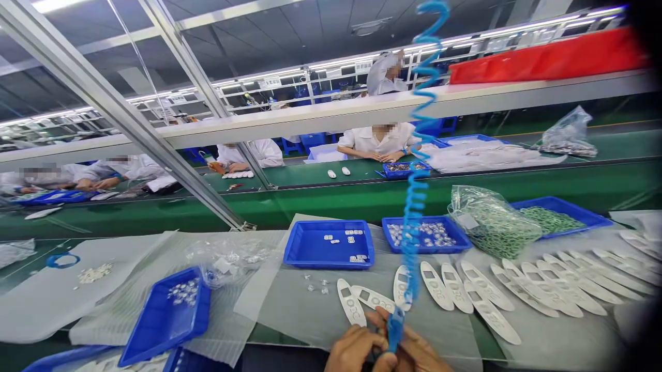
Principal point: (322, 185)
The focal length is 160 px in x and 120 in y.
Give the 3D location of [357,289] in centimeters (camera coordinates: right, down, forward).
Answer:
(9.0, 35.2, 41.4)

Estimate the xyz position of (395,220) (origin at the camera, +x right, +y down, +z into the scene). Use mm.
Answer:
(261, 161, 574)

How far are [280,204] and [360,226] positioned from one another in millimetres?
615

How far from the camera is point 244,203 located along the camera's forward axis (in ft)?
5.06

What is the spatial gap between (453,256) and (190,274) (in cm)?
78.1

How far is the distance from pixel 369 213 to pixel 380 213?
8.5 cm

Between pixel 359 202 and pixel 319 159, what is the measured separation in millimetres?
840

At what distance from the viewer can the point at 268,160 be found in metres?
1.25

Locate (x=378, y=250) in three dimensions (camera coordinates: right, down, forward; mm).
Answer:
(181, 272, 515)

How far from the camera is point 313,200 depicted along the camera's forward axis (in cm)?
117.8

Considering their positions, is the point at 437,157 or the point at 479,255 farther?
the point at 437,157

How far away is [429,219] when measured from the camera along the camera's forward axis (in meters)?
0.56

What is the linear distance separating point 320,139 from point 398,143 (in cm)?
235.0

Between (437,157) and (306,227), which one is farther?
(437,157)

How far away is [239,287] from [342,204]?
0.86 metres

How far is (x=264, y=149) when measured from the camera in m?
1.24

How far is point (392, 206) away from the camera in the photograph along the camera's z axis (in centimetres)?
122.3

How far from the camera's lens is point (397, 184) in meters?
1.45

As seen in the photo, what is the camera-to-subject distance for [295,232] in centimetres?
54.2

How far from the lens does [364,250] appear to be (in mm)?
507
